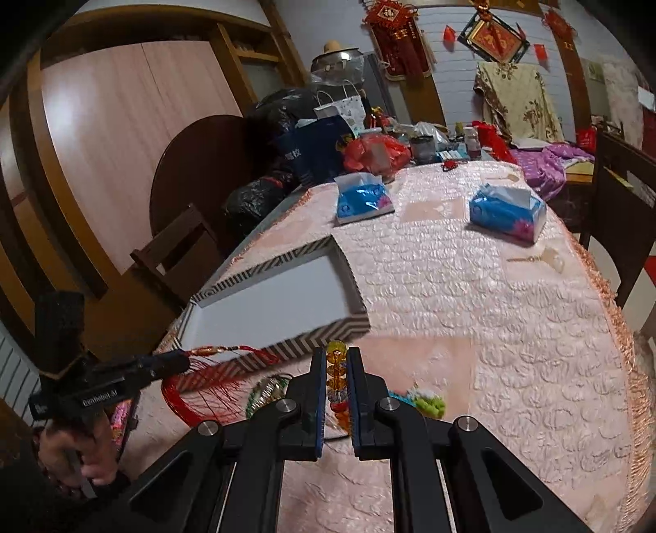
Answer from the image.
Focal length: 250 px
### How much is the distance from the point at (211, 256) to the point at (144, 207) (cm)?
43.2 centimetres

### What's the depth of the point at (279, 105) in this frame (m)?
1.110 metres

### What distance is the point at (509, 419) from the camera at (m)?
0.166 metres

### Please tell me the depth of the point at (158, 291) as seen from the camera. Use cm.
78.6 centimetres

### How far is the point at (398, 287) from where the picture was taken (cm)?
35.6 centimetres

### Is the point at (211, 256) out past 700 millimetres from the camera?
Yes

